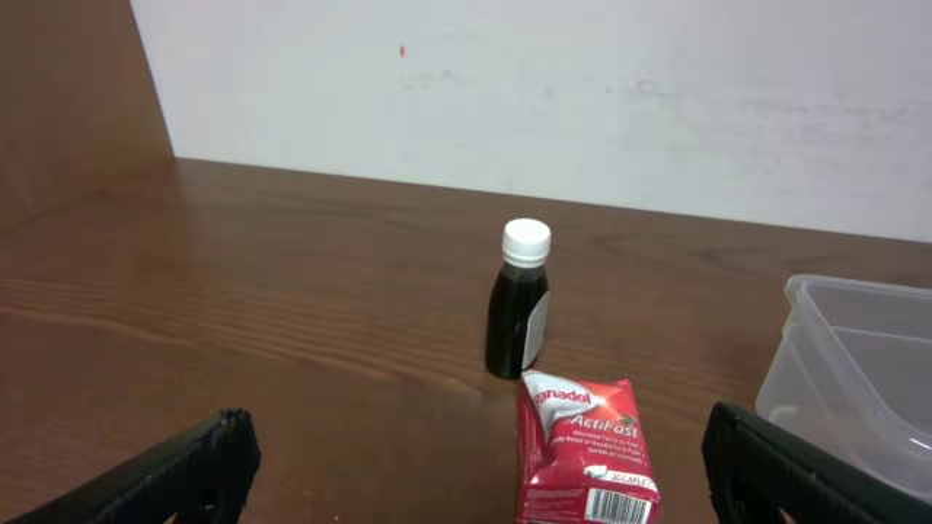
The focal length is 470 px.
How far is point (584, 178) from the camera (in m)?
0.595
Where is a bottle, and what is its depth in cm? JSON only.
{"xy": [519, 299], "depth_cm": 30.9}
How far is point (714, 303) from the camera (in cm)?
43.1
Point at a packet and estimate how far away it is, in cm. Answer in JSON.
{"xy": [584, 460], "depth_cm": 24.0}
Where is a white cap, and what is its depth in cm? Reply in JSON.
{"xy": [526, 240], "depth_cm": 29.2}
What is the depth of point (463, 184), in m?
0.633
